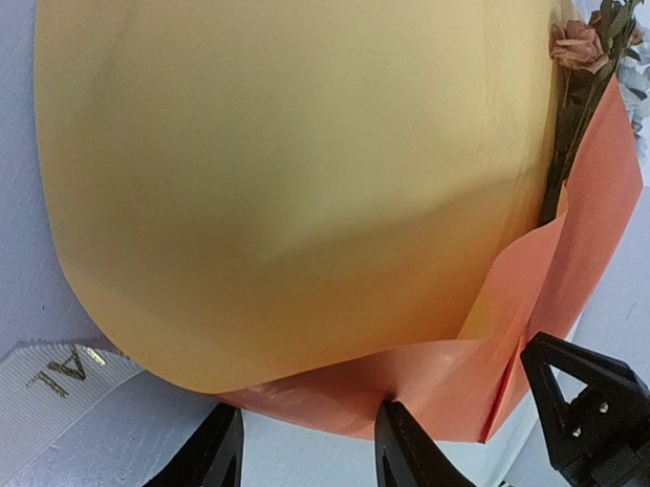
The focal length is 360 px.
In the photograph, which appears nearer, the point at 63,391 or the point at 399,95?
the point at 63,391

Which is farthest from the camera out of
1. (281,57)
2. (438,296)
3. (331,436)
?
(438,296)

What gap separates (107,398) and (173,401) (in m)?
0.018

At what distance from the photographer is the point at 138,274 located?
7.2cm

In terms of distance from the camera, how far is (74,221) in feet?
0.198

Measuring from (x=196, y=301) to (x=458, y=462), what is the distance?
0.308 m

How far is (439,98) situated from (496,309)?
0.121 m

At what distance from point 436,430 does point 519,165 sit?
169mm

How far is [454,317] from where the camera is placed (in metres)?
0.167

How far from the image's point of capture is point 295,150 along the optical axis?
0.298ft

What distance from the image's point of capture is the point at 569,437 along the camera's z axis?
15.4 centimetres

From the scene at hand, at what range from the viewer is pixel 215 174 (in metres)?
0.078

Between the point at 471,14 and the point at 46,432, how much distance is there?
21.7 cm

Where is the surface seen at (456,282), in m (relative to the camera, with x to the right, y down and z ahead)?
(0.062, 0.018, 0.160)

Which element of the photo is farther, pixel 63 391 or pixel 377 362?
pixel 377 362

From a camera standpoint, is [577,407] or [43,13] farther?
[577,407]

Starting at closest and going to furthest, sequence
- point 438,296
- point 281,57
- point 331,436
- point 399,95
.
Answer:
point 281,57 < point 399,95 < point 331,436 < point 438,296

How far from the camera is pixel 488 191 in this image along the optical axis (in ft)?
0.540

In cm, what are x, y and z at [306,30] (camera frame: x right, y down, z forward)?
(-0.5, -5.7, 8.4)

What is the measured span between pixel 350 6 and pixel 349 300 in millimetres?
93

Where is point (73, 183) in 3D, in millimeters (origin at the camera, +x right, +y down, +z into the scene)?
(-50, -12, 59)

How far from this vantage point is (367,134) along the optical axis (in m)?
0.106

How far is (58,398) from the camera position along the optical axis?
6.3 cm
